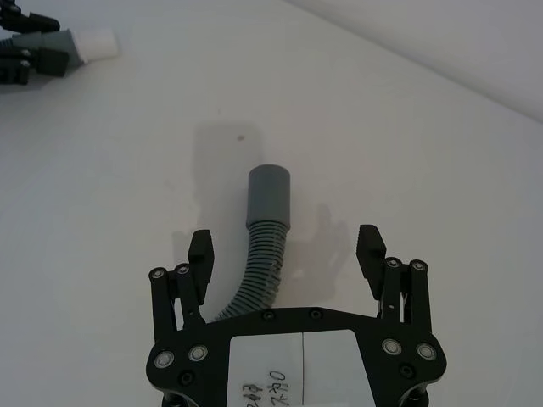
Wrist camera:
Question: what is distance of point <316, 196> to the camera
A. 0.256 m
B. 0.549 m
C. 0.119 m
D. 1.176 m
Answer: A

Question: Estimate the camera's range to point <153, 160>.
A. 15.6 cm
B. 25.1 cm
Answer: B

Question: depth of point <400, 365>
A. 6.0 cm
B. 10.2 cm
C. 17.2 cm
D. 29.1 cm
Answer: B

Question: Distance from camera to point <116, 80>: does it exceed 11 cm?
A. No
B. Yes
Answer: B

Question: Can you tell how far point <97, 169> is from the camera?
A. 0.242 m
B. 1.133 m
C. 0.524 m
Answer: A

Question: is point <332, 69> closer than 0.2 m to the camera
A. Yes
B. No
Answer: B

